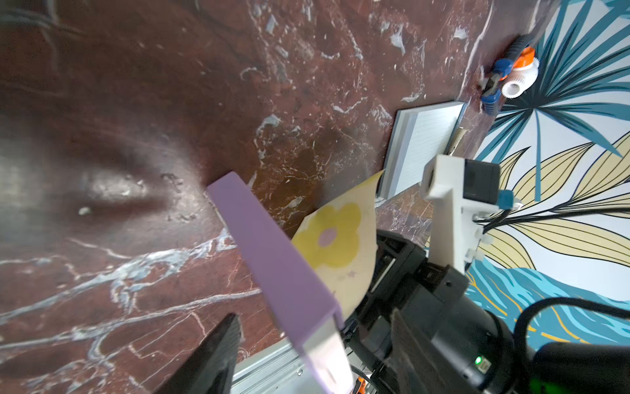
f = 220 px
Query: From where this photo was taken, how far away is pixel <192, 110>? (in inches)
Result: About 4.0 inches
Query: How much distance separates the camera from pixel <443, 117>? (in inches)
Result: About 10.2 inches
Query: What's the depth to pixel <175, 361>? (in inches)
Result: About 6.3 inches
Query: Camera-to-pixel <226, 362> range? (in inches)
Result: About 3.2 inches
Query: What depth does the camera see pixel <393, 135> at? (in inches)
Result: About 8.8 inches
